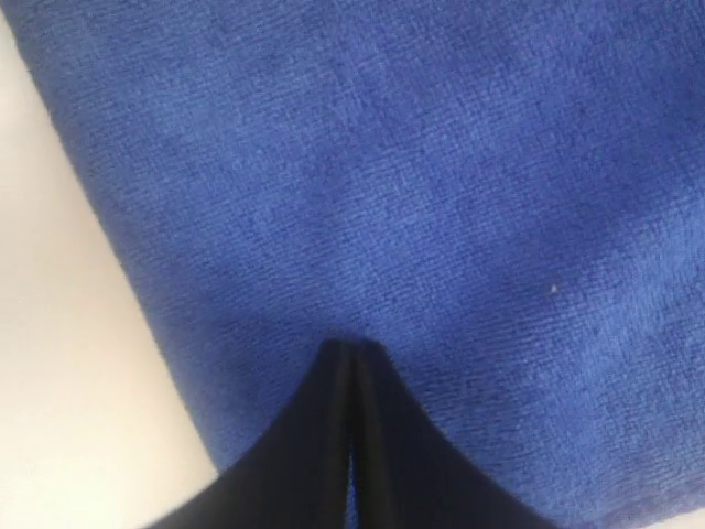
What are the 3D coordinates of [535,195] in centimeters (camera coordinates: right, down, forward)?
(3.8, -0.9, 11.2)

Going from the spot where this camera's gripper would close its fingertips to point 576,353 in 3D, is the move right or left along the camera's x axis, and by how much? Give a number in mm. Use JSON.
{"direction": "right", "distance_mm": 46}

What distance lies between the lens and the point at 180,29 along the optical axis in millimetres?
108

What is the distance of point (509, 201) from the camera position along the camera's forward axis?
11.2cm

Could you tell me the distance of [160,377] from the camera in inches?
5.17

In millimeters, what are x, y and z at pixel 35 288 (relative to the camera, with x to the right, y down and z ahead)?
(-77, 12, 135)

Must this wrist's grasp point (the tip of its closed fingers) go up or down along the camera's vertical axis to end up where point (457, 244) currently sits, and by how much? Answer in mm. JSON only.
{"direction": "up", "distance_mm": 31}

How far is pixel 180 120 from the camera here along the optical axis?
111 millimetres

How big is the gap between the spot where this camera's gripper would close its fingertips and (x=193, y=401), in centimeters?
3.5

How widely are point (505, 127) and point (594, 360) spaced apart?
0.051 m

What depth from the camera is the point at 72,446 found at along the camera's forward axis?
138mm

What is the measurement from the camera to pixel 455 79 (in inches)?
4.28

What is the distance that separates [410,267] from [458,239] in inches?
0.45

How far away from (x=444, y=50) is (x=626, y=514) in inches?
4.09

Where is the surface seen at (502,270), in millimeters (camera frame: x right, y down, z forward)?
(31, 6, 113)

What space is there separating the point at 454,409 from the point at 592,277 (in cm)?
3.9

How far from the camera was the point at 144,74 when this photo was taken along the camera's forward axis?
110 mm

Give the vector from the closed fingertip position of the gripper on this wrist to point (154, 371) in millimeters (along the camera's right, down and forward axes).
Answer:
(-47, 0, 11)

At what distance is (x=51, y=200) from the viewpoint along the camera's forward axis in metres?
0.130

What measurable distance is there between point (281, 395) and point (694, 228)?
92 mm

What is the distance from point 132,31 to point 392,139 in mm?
56

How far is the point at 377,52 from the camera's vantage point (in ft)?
0.355
